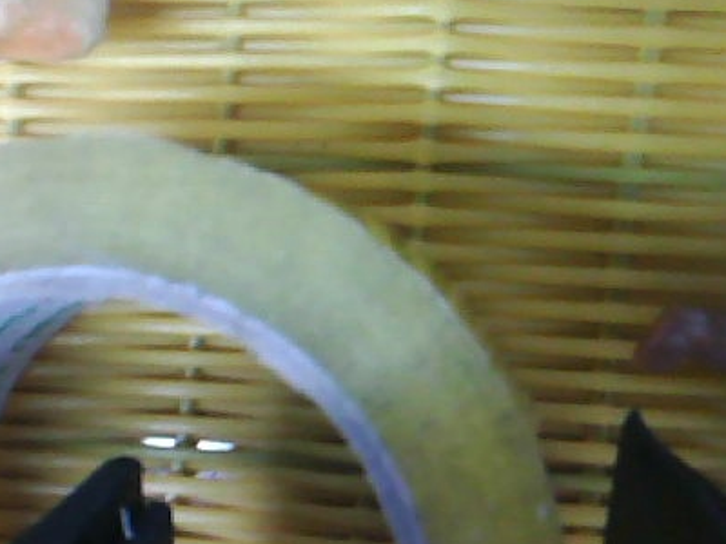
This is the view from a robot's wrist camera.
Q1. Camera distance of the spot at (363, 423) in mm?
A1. 98

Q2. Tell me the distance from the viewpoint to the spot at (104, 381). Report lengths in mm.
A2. 152

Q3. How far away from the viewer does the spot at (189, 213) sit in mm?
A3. 101

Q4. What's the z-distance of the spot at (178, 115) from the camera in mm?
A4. 148

